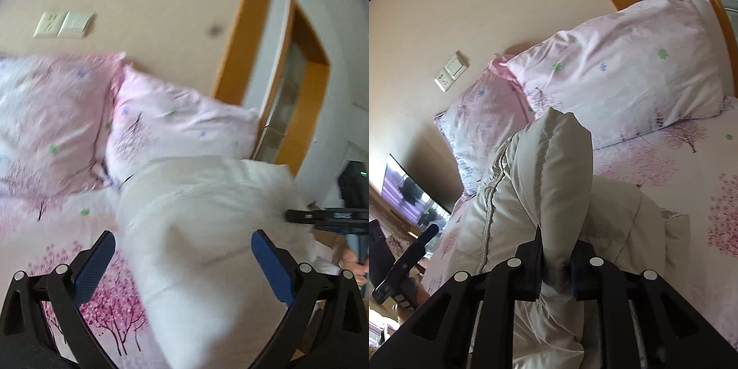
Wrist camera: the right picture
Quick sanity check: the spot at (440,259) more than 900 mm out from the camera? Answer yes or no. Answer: no
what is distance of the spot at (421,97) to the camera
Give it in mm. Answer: 600 mm, roughly.
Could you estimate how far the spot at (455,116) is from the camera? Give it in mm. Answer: It's about 574 mm away.
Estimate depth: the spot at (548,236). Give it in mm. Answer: The depth is 95 mm.
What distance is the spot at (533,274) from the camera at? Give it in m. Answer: Depth: 0.074 m.
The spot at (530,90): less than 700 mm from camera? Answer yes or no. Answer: yes
